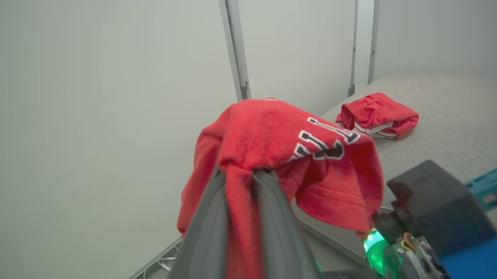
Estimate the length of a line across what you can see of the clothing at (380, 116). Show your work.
Real span ≈ 16.2 cm
Edges: (346, 103), (411, 129)
Span in pixels = sqrt((411 - 346)^2 + (129 - 103)^2) = 70 px
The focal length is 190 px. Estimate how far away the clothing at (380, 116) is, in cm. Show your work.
Distance from the camera = focal length * real span / span in pixels = 190 * 16.2 / 70 = 44.0 cm
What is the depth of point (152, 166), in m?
0.536
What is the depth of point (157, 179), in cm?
55.3
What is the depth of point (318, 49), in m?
1.037
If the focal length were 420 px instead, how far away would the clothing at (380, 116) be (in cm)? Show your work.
Distance from the camera = focal length * real span / span in pixels = 420 * 16.2 / 70 = 97.2 cm
